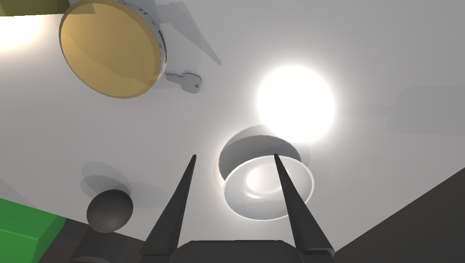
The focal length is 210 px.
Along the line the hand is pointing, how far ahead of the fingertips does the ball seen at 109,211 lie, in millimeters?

43

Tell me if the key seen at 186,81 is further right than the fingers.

no

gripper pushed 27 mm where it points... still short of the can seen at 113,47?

yes

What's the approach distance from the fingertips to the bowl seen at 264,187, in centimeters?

9.3

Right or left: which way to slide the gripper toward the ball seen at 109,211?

left

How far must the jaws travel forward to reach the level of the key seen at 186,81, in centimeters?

9.2

